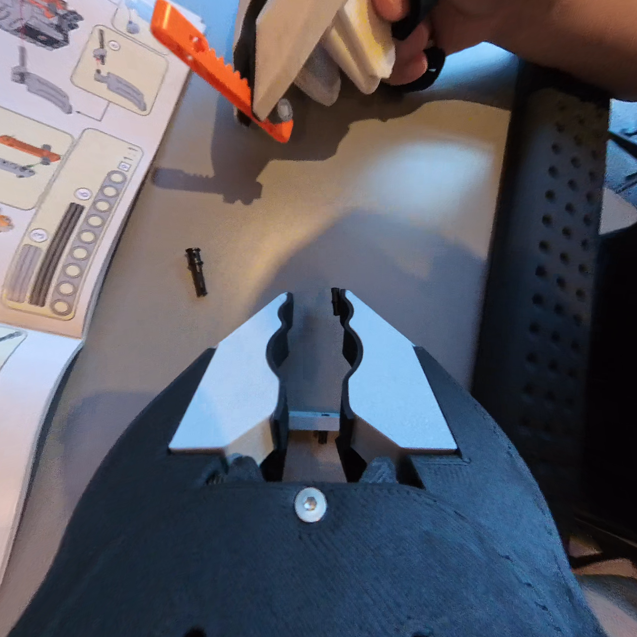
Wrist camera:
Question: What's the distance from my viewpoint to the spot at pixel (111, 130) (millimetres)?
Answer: 130 mm

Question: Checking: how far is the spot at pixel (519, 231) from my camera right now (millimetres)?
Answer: 199 mm

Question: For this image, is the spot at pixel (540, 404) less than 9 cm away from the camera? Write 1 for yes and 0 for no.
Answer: 0

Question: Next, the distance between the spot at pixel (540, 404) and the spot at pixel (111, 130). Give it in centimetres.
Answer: 30.2 cm

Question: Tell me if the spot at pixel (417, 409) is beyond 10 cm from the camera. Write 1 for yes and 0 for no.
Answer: 0

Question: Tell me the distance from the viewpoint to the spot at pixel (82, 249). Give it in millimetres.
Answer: 117 mm

